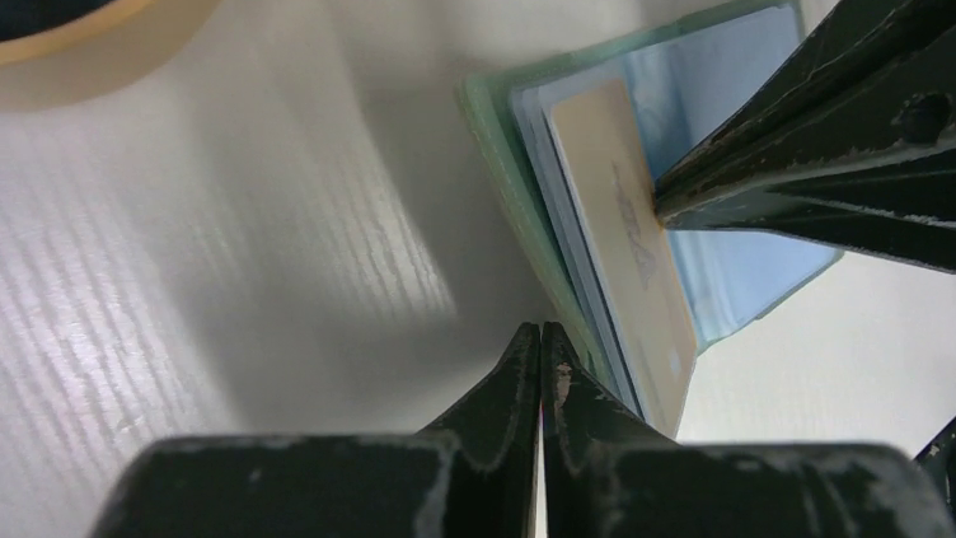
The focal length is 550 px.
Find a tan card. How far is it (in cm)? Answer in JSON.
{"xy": [593, 122], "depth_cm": 12.2}
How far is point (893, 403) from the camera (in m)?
0.258
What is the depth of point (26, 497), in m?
0.102
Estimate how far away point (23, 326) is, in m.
0.100
